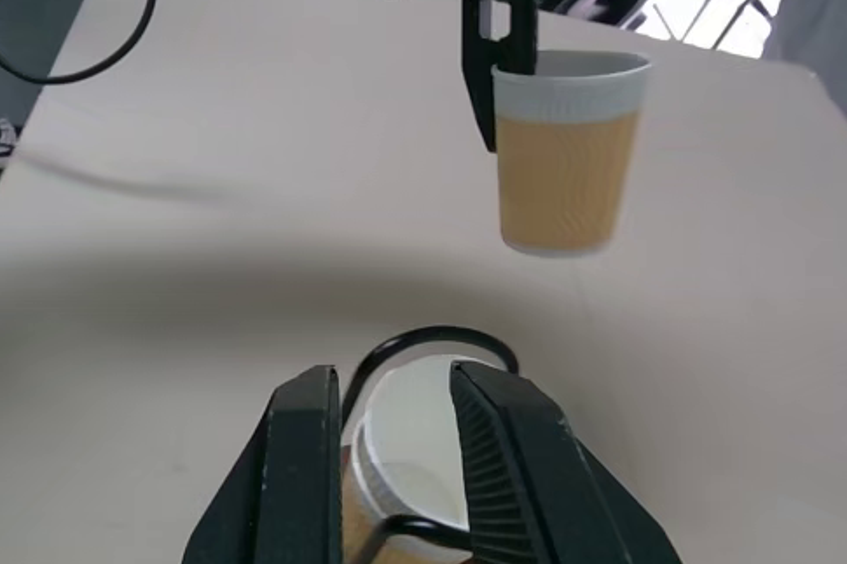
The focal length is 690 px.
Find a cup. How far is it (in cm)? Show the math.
Pixel: (568, 116)
Edges: (496, 151), (631, 151)
Size in pixels = 631 - 496 = 135 px
Physical size ≈ 5.7 cm
Depth = focal length * physical size / size in pixels = 690 * 5.7 / 135 = 29.1 cm
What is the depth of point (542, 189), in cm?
30.7
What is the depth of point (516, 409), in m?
0.080
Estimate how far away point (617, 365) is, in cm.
42.1
